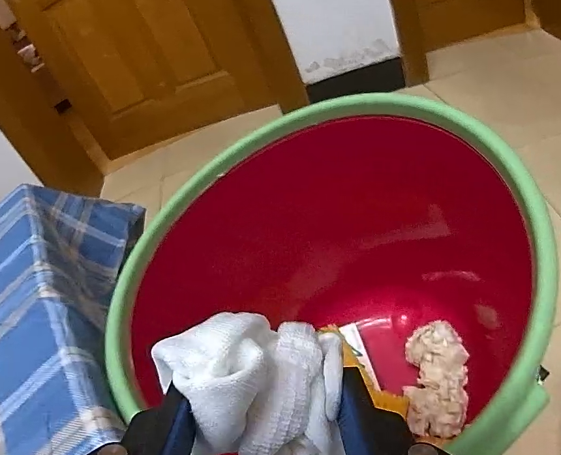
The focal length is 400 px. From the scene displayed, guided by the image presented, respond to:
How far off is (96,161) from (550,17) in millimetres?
2174

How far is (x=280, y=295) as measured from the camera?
35.9cm

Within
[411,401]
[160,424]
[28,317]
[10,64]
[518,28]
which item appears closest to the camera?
[160,424]

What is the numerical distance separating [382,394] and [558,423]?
1.467 feet

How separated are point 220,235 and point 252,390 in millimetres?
205

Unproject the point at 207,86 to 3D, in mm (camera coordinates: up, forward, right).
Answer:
(541, 1452, -271)

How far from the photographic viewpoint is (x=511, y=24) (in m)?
1.498

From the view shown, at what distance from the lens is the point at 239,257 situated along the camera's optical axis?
31.4cm

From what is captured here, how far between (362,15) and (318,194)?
1082 millimetres

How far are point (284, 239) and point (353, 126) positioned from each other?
11.3cm

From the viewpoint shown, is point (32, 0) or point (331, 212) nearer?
point (331, 212)

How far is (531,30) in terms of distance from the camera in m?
1.455

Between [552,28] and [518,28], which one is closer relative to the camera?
[552,28]

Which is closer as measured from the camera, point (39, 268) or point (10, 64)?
point (39, 268)

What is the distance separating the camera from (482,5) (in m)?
1.413

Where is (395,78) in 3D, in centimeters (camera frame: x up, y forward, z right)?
(52.4, 129.6, 39.6)

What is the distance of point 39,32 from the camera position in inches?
48.46

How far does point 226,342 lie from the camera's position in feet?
0.335

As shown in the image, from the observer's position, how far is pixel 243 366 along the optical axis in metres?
0.101

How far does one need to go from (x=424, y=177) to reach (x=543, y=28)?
1.917 meters

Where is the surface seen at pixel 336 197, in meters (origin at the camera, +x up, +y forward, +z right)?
(0.024, 0.312, 0.043)

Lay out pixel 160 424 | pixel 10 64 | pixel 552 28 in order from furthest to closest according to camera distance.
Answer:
pixel 552 28 > pixel 10 64 > pixel 160 424

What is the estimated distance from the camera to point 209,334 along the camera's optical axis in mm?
106
